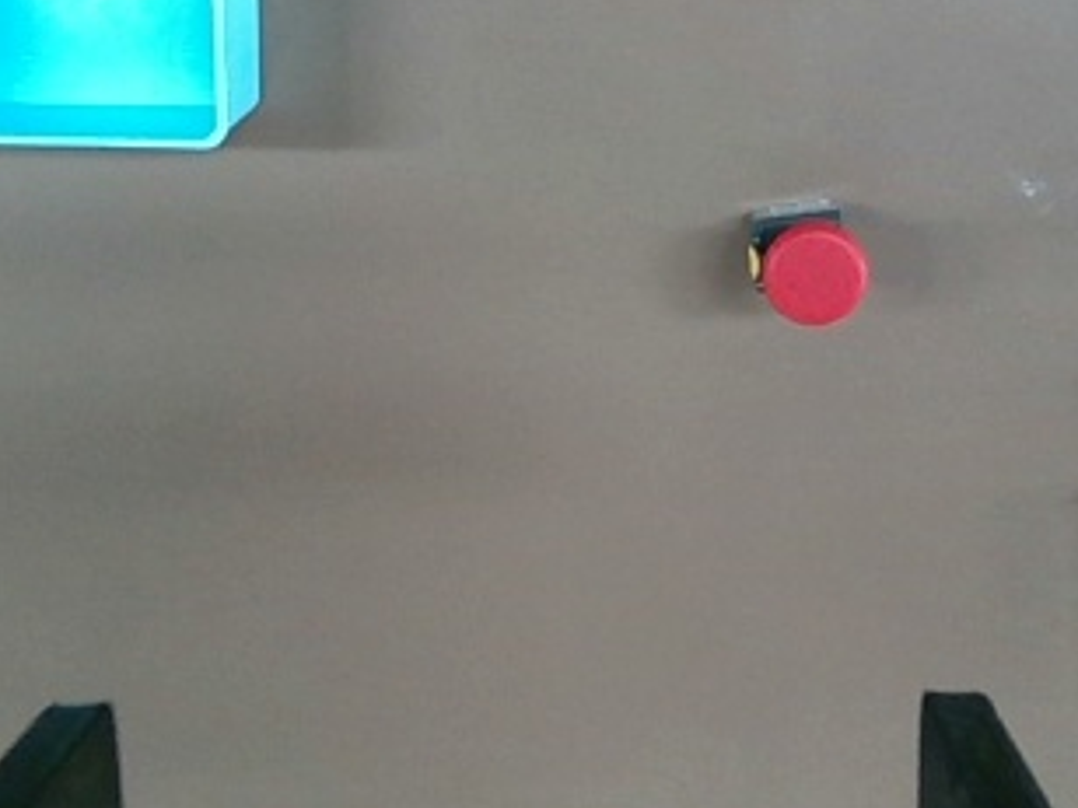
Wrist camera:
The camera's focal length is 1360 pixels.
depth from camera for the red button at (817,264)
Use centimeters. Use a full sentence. The distance between the lens and the red button at (817,264) is 50.1 cm.
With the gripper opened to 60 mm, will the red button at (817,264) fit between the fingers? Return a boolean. True
